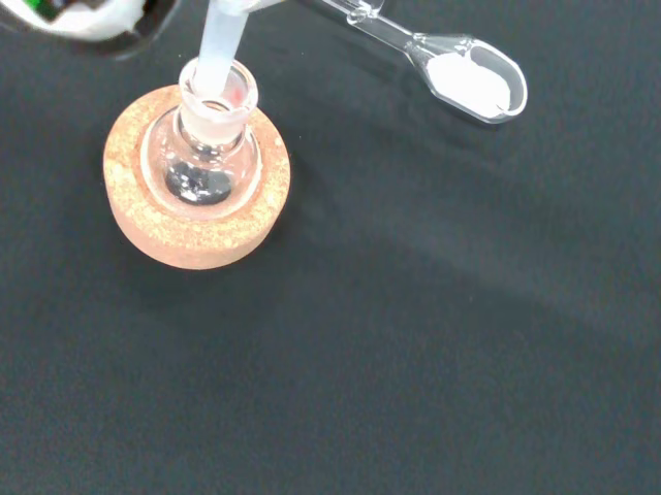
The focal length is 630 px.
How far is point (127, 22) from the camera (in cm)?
31.1
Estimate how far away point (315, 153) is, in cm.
32.0
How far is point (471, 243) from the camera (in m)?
0.330
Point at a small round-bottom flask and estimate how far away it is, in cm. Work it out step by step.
Position in the image: (200, 160)
Endpoints: (144, 139), (255, 139)
Apparent size = 255 - 144 = 111 px
Actual size ≈ 4.5 cm
Depth = focal length × actual size / apparent size = 630 × 4.5 / 111 = 25.5 cm
